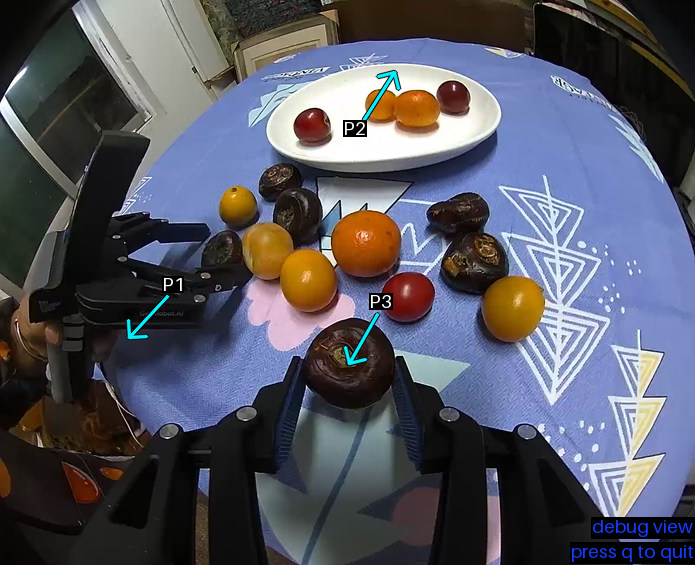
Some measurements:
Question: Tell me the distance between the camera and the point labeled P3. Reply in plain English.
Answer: I'd say 10.9 cm.

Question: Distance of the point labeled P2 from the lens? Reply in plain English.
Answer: Somewhere near 27.4 cm.

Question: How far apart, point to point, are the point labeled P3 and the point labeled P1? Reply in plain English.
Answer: Roughly 25.0 cm in a straight line.

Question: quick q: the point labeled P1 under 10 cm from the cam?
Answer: No.

